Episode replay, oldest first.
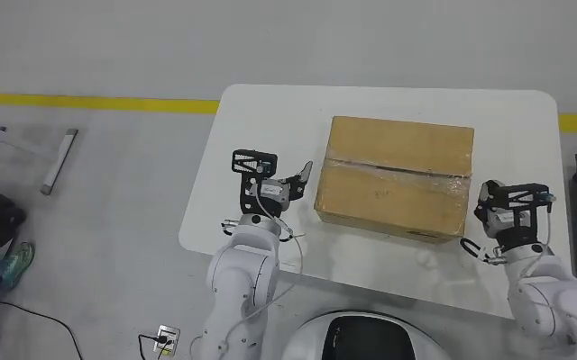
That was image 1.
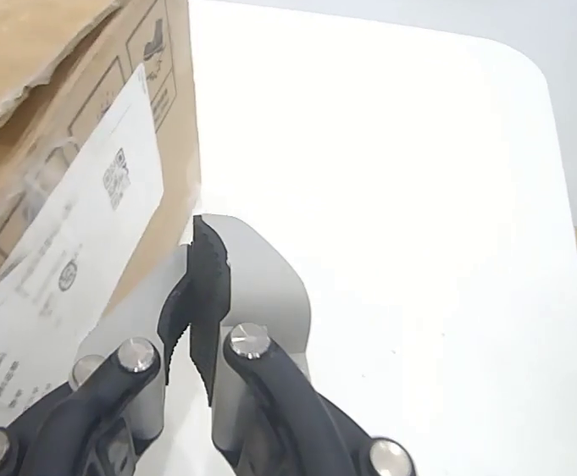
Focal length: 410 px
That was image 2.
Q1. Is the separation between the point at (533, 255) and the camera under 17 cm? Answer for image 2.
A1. no

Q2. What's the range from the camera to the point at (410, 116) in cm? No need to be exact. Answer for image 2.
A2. 33 cm

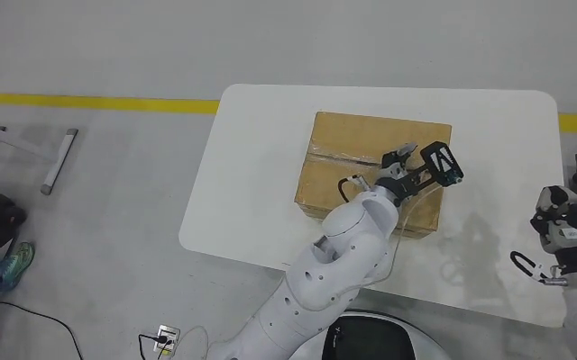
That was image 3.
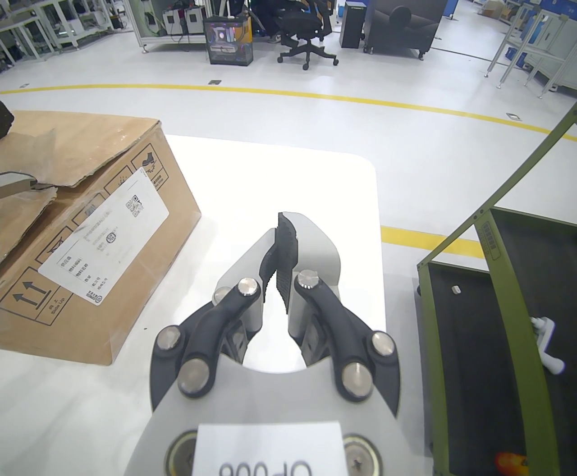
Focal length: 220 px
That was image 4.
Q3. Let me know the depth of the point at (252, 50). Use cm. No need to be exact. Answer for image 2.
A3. 35 cm

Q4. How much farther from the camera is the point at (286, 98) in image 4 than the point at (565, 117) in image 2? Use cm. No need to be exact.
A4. 60 cm

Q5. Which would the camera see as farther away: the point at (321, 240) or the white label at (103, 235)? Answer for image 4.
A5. the white label at (103, 235)

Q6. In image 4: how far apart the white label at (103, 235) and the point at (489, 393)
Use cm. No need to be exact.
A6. 101 cm

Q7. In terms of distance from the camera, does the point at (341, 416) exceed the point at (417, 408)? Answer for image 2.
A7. no

